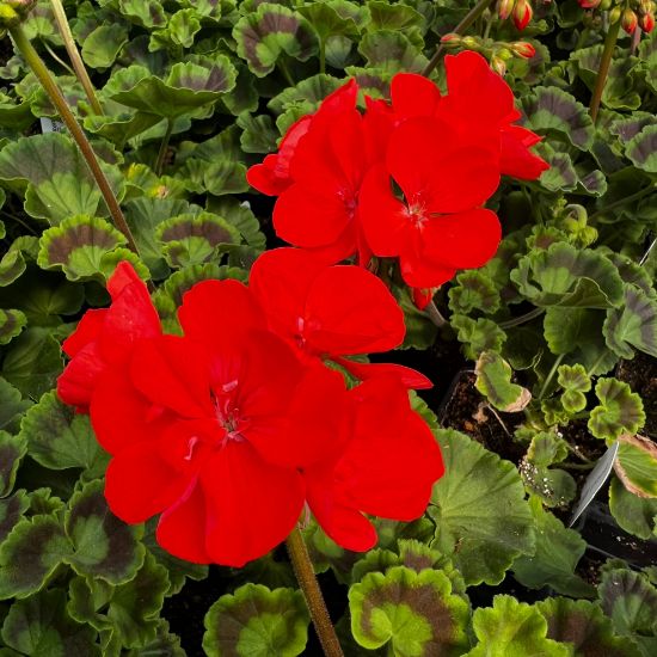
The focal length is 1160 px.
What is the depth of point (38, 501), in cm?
37.2
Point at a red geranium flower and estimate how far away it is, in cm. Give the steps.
Position in the image: (215, 429)
Opposite edges: (194, 560), (239, 283)
Apparent size = √((239 − 194)² + (560 − 283)²) = 281 px
Real size ≈ 6.7 cm
Distance = focal length × real size ÷ apparent size = 1160 × 6.7 ÷ 281 = 27.7 cm
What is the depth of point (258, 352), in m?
0.28
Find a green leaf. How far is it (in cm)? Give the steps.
Position in the image: (479, 510)
Opposite edges: (456, 431), (497, 583)
Apparent size = √((497 − 456)² + (583 − 431)²) = 157 px
Real size ≈ 5.5 cm
Distance = focal length × real size ÷ apparent size = 1160 × 5.5 ÷ 157 = 40.6 cm
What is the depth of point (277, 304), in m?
0.29
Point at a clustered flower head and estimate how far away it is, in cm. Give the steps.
Position in the image: (255, 410)
Opposite edges: (57, 385), (434, 438)
Apparent size = √((434 − 57)² + (438 − 385)²) = 381 px
Real size ≈ 9.2 cm
Distance = focal length × real size ÷ apparent size = 1160 × 9.2 ÷ 381 = 28.0 cm
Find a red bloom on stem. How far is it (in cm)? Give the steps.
Position in the image: (331, 311)
Opposite edges: (255, 263), (429, 382)
Apparent size = √((429 − 255)² + (382 − 263)²) = 211 px
Real size ≈ 5.3 cm
Distance = focal length × real size ÷ apparent size = 1160 × 5.3 ÷ 211 = 29.1 cm
